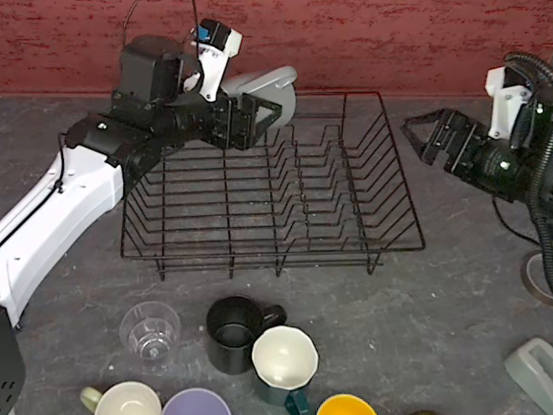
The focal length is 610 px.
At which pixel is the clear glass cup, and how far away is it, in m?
(150, 333), 0.915 m
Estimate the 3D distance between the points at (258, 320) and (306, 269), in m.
0.183
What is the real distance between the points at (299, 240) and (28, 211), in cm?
51.5
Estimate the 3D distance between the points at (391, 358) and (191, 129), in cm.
48.2
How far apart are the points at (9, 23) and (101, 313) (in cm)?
56.7
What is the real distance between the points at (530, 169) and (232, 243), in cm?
50.6
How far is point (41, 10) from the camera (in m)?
1.112
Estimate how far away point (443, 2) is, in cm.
109.8
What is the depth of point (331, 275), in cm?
99.3
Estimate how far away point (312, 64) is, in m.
1.213
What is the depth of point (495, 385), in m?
0.882
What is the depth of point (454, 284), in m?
0.985
